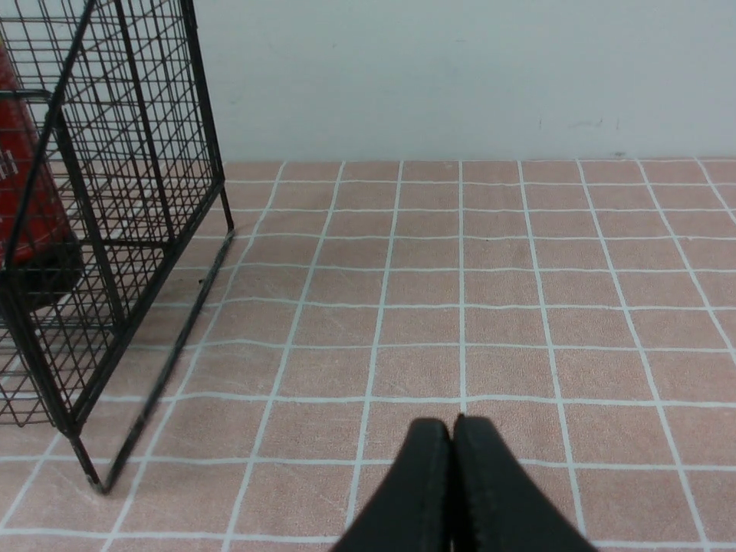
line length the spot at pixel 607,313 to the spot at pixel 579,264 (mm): 57
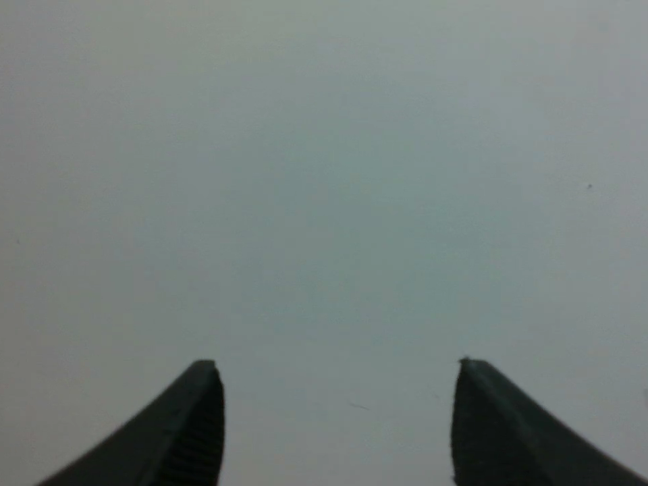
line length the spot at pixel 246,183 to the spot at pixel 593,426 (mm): 269
